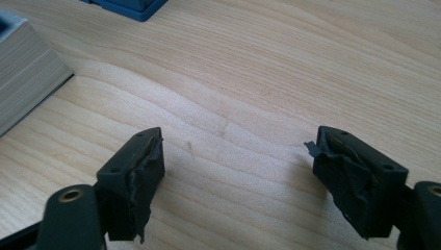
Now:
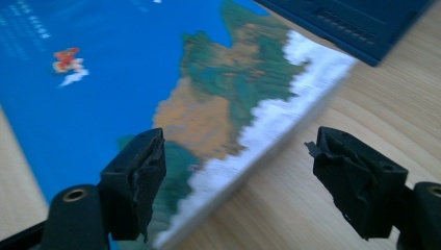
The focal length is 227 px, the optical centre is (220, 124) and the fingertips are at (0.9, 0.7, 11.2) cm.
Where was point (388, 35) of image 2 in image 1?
out of view
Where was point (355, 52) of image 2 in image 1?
[114, 8]
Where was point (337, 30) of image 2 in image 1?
out of view
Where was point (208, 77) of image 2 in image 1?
out of view
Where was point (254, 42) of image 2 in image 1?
out of view
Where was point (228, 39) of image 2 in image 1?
out of view
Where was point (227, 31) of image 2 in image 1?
out of view
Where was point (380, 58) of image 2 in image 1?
[144, 11]
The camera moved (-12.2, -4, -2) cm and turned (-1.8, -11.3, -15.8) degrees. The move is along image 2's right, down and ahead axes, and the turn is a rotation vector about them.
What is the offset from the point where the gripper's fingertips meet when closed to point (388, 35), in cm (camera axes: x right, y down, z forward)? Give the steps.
In image 1: out of view, so can't triangulate
Depth by eye ≈ 16.9 cm
Right of the camera ≈ 12.7 cm
Down from the camera ≈ -6.7 cm
Offset = (right, down, depth) - fingertips = (12.7, -6.7, 16.9) - (0.9, 0.7, 11.2) = (11.8, -7.4, 5.7) cm
Between the fingers? no
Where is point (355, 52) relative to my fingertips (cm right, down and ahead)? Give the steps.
In image 1: (114, 8)
Lens distortion: small
With the camera's turn undone = (114, 8) rotated by (1.8, 11.3, 15.8) degrees = (197, -12)
Shift in x = 197 - 355 = -158 px
Pixels from centre = 197 - 220 = -23 px
Depth = (focal length · move right - pixels from centre · move ahead) / shift = (227 · (-12.2) - (-23) · (-2)) / (-158) = (-2769.4 - 46) / (-158) = -2815.4 / (-158) = 17.8 cm
Right of the camera = (x - centre x) · depth / focal length = (355 - 220) · 17.8 / 227 = 10.6 cm
Down from the camera = (y - centre y) · depth / focal length = (52 - 124) · 17.8 / 227 = -5.6 cm
Offset = (right, down, depth) - fingertips = (10.6, -5.6, 17.8) - (0.9, 0.7, 11.2) = (9.7, -6.3, 6.6) cm
Between the fingers? no
